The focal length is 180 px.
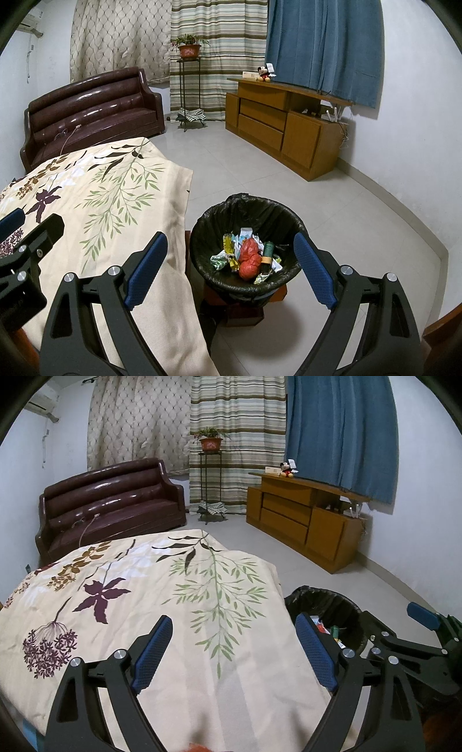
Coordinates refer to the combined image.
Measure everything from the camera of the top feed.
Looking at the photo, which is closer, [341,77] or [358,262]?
[358,262]

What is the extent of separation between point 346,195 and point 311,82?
1163 millimetres

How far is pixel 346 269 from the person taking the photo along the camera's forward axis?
0.216 feet

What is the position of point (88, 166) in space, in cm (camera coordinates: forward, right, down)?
(34.7, -36.6, -5.4)

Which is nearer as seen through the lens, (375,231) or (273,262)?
(273,262)

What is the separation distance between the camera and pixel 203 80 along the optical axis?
7.014 feet

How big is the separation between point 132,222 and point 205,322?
47.2cm

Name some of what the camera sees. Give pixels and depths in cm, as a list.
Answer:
- full bin [202,231]: 39.1 cm

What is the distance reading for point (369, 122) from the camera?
1.164m

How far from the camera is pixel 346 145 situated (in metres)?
1.434

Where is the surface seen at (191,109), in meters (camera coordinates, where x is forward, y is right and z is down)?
(2.318, -0.565, -1.088)

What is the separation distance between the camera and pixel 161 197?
0.904 feet

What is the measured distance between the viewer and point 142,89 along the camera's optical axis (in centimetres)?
198.7

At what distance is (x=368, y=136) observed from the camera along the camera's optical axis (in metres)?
1.215

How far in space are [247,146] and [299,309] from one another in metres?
1.583

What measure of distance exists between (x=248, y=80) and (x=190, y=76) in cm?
101.2

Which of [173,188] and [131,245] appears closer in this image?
[131,245]

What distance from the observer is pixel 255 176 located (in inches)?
55.46
